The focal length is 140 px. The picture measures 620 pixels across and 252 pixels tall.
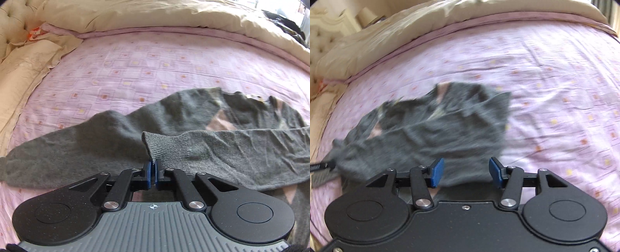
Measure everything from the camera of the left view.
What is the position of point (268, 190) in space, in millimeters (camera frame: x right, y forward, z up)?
(190, 166, -100)

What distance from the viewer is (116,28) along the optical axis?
44.8 centimetres

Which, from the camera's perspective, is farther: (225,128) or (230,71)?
(230,71)

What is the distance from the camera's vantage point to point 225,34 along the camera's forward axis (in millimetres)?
421

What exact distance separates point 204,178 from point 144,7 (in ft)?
1.968

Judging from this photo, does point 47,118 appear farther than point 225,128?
Yes

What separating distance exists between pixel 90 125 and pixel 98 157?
0.186 feet

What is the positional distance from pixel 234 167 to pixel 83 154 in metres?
0.246

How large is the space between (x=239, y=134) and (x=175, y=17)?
46.0 cm

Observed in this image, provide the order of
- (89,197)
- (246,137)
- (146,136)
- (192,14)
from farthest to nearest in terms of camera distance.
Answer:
(192,14), (246,137), (146,136), (89,197)

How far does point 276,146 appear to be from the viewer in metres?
0.202

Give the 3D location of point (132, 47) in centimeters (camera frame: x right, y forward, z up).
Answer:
(-6.6, 39.5, 25.8)

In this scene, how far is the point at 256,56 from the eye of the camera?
1.234ft

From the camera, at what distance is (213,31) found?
1.399 ft

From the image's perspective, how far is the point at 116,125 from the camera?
0.713ft

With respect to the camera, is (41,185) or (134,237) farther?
(41,185)

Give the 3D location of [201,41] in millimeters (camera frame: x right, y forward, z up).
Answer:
(168, 413, 308)

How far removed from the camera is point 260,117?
0.782 ft

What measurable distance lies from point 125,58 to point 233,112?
31.0cm

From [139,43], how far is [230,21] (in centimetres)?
37.5

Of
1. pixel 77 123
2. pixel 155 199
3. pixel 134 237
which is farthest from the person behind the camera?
pixel 77 123

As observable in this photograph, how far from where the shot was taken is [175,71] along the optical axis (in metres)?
0.321

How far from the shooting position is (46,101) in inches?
11.89
